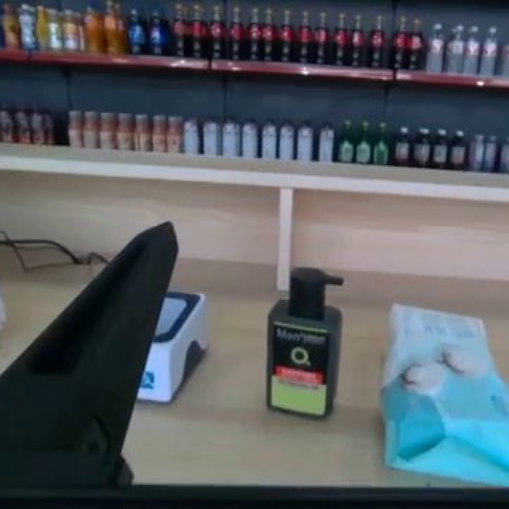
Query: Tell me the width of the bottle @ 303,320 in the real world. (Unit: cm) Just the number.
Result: 5.7
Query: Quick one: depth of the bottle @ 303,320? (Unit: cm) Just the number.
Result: 36.5
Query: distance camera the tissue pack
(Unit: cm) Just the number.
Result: 32.6
